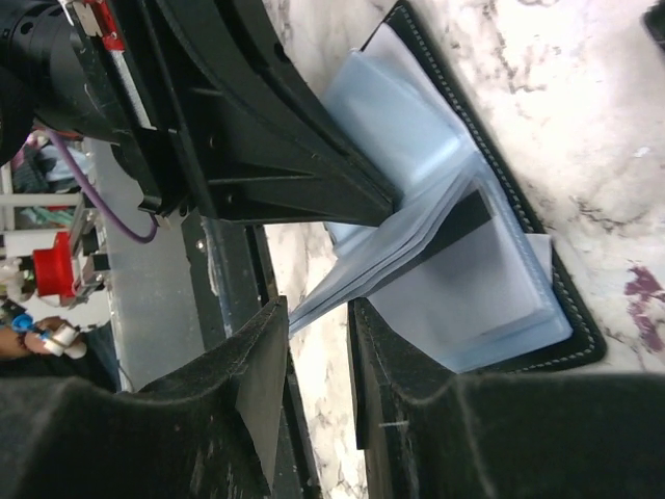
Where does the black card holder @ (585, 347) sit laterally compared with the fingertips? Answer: 9 cm right
